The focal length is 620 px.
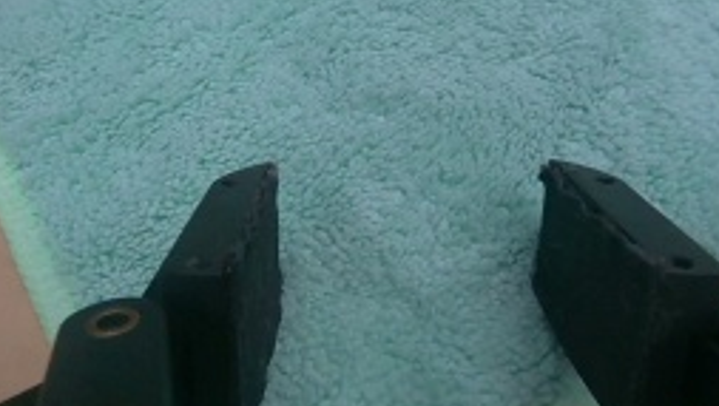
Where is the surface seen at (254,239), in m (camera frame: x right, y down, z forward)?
(-0.013, 0.005, 0.079)

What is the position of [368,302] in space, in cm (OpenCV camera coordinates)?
(0.1, 1.5, 9.6)

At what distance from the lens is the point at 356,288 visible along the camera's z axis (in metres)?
0.098

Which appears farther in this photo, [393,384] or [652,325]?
[393,384]

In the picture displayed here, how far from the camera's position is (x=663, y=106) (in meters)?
0.112

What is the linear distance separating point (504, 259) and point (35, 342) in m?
0.082

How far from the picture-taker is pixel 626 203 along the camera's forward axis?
0.267 ft

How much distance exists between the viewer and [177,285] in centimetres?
6.8

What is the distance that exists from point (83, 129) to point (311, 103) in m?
0.044

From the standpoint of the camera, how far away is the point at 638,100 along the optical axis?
0.113 meters

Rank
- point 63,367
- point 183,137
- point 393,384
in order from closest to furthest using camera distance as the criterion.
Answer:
point 63,367 → point 393,384 → point 183,137

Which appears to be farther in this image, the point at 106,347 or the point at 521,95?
the point at 521,95

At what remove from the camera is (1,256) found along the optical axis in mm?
116

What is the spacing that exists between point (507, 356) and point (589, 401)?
13mm

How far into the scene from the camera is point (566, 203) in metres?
0.086

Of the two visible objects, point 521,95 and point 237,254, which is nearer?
point 237,254

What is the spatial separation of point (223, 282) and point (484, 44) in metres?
0.081

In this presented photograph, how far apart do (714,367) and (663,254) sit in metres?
0.013

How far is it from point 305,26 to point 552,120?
5.6 cm

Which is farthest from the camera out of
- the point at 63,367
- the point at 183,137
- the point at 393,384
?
the point at 183,137

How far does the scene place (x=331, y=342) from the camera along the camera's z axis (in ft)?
0.308

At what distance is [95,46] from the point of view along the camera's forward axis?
5.21 inches

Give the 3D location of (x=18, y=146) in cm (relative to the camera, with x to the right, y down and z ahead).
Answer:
(-6.5, -1.1, 11.6)
